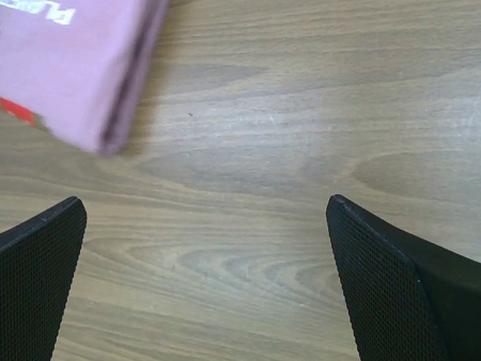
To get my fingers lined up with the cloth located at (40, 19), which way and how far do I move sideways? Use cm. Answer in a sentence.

Laterally, the cloth located at (40, 19) lies away from the gripper tips by 12.9 cm to the left.

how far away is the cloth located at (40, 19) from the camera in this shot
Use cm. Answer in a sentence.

The image puts the cloth located at (40, 19) at a depth of 31.6 cm.

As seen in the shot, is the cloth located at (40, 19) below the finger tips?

No.

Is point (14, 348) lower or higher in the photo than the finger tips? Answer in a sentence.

In the photo, point (14, 348) appears lower than the finger tips.

